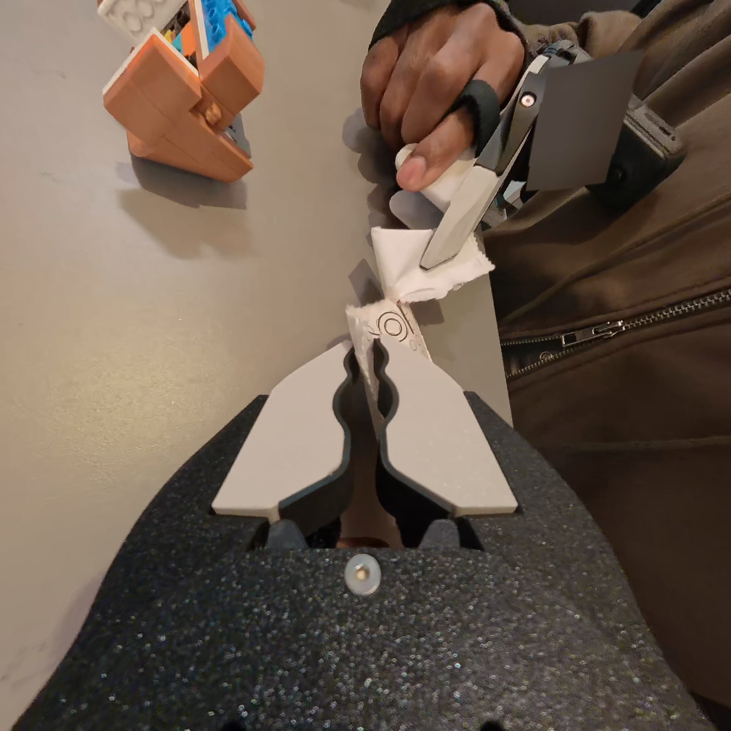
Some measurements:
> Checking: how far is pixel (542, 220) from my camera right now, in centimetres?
Approximately 25.5 cm
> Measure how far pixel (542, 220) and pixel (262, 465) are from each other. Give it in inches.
Approximately 11.4 in
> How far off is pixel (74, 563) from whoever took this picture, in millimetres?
Approximately 93 mm
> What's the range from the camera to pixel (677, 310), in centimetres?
Approximately 17.3 cm
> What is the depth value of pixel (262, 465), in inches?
Approximately 2.9 in
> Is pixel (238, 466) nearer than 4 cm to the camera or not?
No
